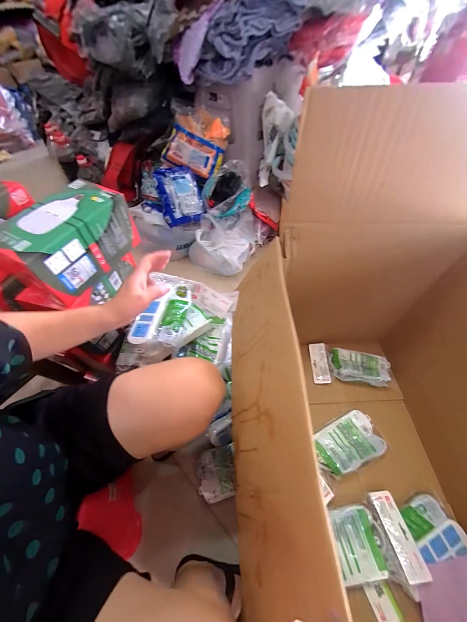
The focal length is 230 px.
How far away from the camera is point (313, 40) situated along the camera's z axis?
89.0cm

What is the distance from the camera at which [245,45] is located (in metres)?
0.818

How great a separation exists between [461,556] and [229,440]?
57.7cm

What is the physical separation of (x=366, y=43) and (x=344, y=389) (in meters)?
1.343

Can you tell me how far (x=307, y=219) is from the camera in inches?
20.19

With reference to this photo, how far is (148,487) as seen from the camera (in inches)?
26.41

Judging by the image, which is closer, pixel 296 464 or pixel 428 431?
pixel 296 464

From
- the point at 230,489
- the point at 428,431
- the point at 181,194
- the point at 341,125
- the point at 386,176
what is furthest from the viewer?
the point at 181,194

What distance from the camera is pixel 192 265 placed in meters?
1.171

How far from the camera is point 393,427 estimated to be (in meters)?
0.737

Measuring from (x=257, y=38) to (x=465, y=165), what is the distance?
0.869m

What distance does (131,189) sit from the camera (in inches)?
48.87

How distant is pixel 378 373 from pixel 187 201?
0.972 m

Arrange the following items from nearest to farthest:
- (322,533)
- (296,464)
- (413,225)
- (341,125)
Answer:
1. (322,533)
2. (296,464)
3. (341,125)
4. (413,225)

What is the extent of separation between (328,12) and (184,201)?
841 mm

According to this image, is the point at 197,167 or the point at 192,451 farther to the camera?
the point at 197,167

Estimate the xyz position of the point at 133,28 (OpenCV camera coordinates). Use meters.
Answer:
(-0.359, -1.009, 0.835)

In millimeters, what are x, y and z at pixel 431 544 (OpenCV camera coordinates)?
(453, 536, 535)

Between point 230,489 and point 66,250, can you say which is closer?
point 66,250

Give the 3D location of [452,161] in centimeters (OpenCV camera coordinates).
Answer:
(39.0, -26.7, 41.7)

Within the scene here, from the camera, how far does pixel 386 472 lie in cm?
66.3

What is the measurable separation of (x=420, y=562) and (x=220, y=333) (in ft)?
2.178

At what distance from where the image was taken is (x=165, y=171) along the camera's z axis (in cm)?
95.4
